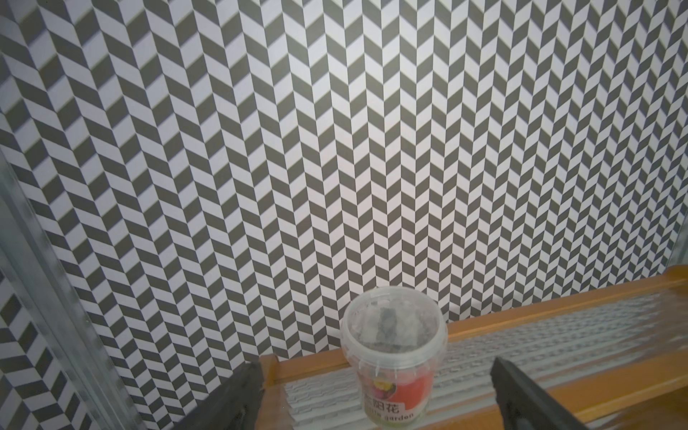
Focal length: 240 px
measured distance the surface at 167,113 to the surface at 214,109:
0.06 meters
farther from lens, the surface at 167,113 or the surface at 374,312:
the surface at 167,113
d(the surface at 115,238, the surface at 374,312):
0.40 meters
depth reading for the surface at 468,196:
0.42 meters
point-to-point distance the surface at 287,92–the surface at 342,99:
0.07 meters
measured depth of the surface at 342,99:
0.33 meters
